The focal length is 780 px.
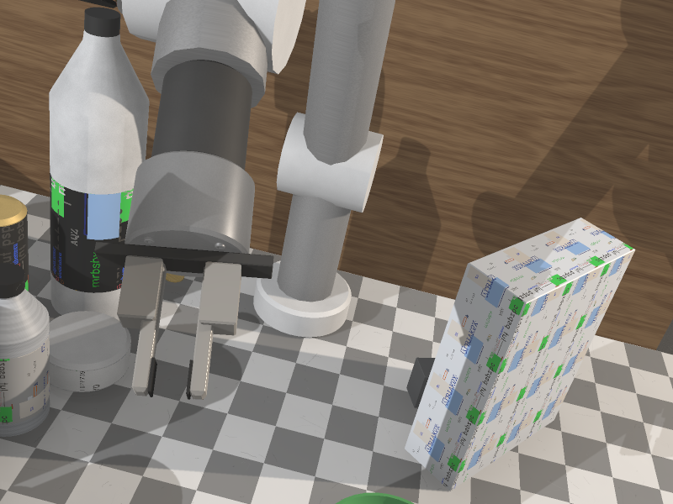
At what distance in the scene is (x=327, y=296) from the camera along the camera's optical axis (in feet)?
2.841

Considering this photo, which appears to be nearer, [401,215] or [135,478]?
[135,478]

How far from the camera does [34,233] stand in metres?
0.921

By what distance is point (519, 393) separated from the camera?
698mm

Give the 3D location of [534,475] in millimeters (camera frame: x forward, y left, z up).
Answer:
(750, -190, -214)

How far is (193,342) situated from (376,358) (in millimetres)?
196

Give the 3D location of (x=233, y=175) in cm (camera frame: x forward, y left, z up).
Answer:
(39.0, 5.1, 3.8)

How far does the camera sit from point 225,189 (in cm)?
38.4

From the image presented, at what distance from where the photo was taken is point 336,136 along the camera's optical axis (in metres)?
0.727

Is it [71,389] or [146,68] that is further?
[146,68]

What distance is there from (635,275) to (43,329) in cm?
90.0

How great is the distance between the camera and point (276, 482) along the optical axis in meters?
0.684

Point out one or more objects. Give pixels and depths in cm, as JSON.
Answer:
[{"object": "can", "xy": [87, 351], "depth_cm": 72.4}, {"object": "bottle", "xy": [93, 164], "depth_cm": 70.8}, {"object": "box", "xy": [514, 346], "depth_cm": 62.7}]

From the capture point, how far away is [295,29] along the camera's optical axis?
49.3cm

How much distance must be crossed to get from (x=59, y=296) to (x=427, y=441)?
39.7cm

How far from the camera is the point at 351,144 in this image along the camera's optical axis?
73.8 centimetres

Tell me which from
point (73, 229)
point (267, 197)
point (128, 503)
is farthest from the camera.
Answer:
point (267, 197)

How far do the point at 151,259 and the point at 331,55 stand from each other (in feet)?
1.117
